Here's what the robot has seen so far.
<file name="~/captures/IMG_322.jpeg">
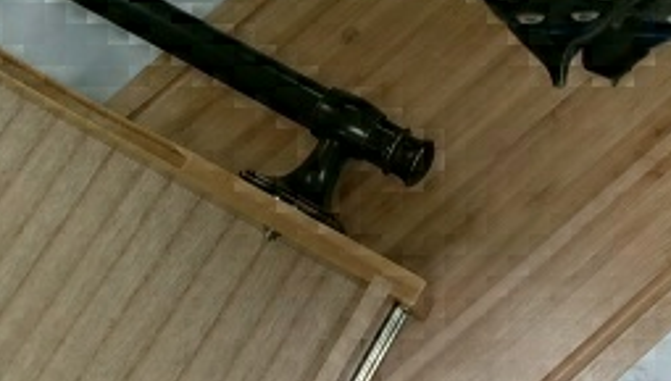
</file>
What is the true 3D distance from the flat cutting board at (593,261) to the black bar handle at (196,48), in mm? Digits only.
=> 224
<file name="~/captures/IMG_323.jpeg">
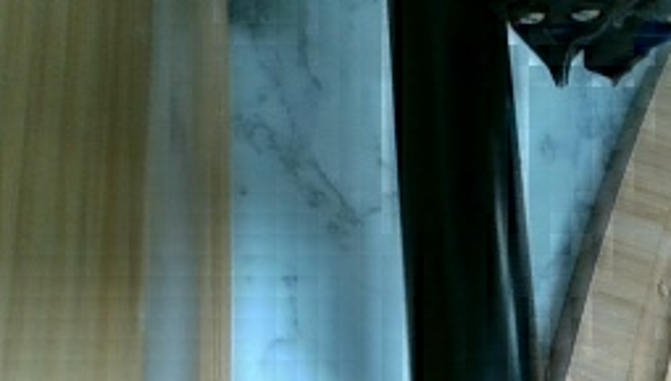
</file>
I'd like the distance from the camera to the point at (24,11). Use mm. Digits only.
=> 84
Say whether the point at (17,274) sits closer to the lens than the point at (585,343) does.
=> yes
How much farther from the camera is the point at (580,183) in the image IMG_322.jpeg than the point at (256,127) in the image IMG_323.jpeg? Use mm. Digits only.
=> 202
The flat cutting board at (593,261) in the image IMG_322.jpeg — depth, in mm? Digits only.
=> 409
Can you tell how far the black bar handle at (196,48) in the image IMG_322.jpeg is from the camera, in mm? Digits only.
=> 399
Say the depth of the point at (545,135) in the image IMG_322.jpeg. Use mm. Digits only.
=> 427
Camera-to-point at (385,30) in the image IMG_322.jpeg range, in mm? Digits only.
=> 455
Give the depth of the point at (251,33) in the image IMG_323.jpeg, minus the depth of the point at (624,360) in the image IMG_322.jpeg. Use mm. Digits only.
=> -172
